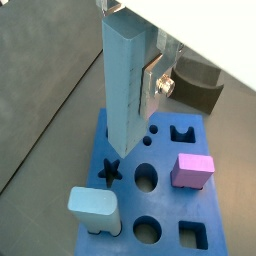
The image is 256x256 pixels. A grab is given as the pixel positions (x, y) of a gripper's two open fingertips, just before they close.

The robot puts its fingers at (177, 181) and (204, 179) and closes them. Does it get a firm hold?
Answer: No

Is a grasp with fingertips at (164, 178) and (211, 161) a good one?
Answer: Yes

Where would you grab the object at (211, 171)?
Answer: [[187, 150], [194, 200]]

